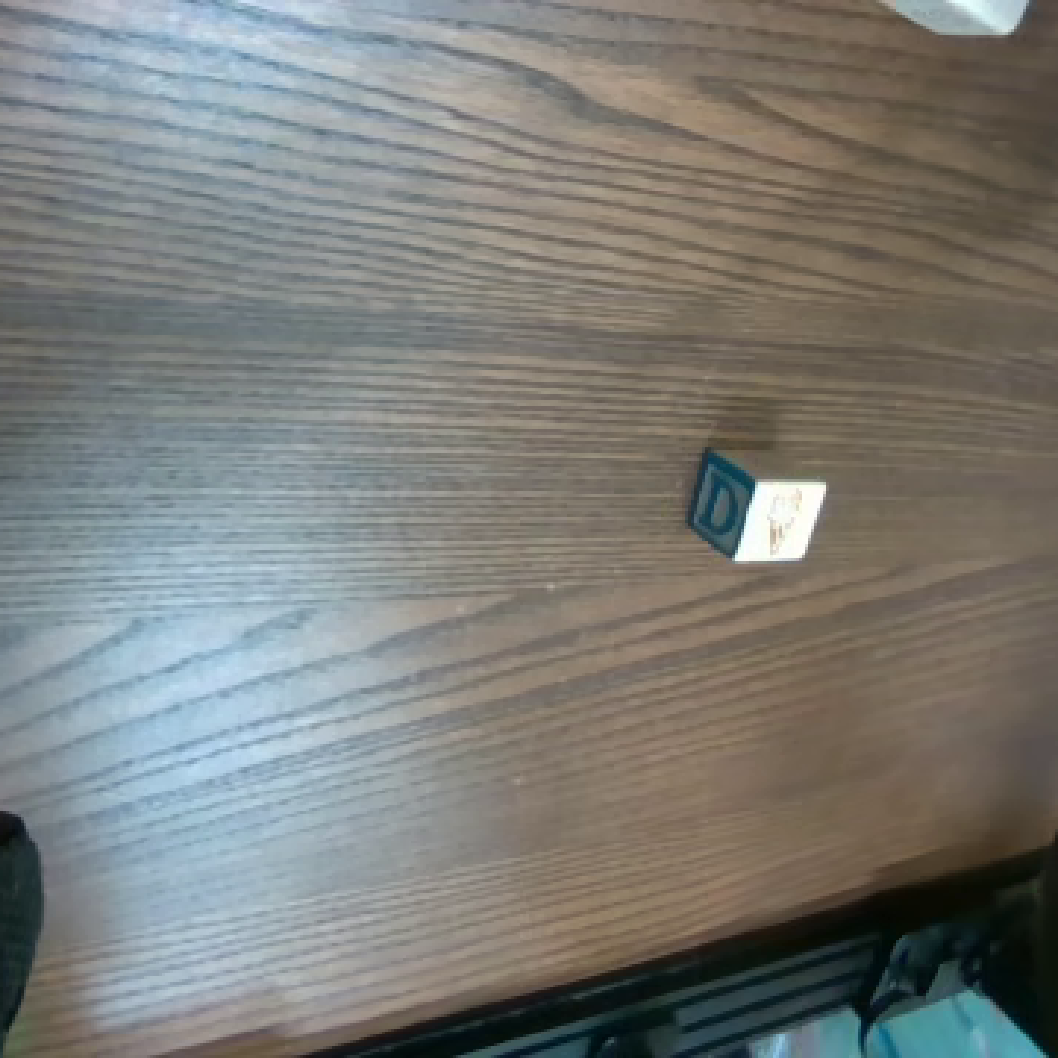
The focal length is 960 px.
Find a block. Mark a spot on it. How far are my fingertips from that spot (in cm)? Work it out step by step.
Where the fingertips would meet: at (513, 869), depth: about 9.5 cm
Block: at (750, 504), depth: about 30.6 cm
Forward = object depth - fingertip depth = 30.6 - 9.5 = 21.1 cm
Right of the fingertips: about 7.4 cm
Down from the fingertips: about -4.2 cm
Distance = sqrt(forward^2 + right^2 + down^2) = sqrt(21.1^2 + 7.4^2 + (-4.2)^2) = 22.8 cm
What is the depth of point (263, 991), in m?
0.35
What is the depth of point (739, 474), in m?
0.31
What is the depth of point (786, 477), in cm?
31.1
